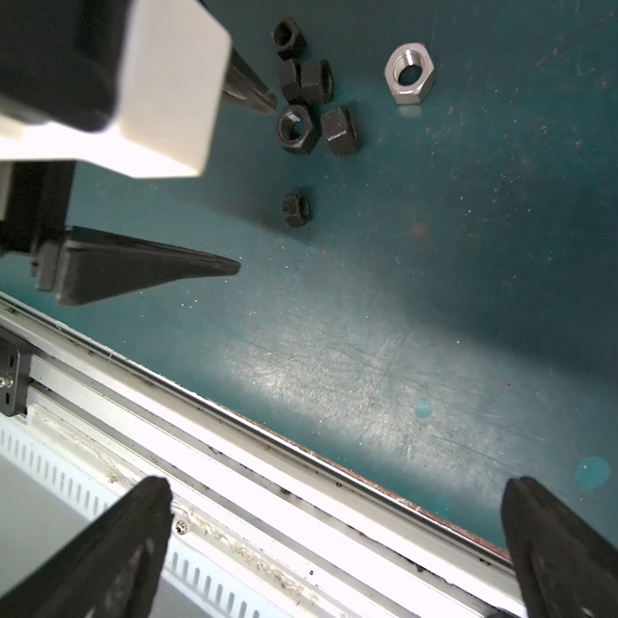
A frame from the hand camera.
Q1. wrist cam: the large black nut at (x=297, y=130) above or below the jaws' center line, how far
(A) down: 81 millimeters (B) up: 81 millimeters
A1. (B) up: 81 millimeters

Q2. distance left right from fingers to the large black nut at (x=297, y=130)?
(A) left: 22 millimeters (B) right: 22 millimeters
A2. (A) left: 22 millimeters

Q3. Along the approach direction, how far must the gripper still advance to reach the large black nut at (x=297, y=130)?
(A) 179 millimeters (B) 284 millimeters
A3. (A) 179 millimeters

